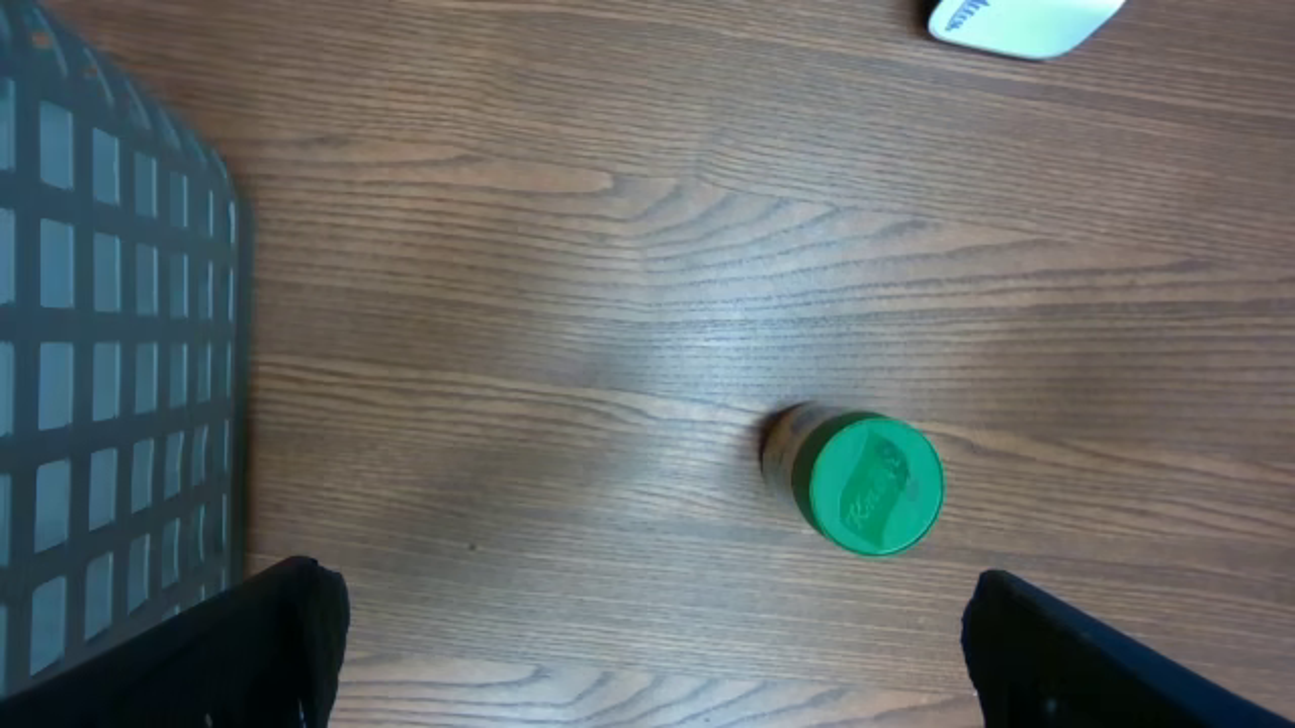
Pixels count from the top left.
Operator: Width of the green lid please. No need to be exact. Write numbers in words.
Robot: Sixty-four millimetres
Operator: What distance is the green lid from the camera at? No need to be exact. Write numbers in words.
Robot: Three hundred three millimetres
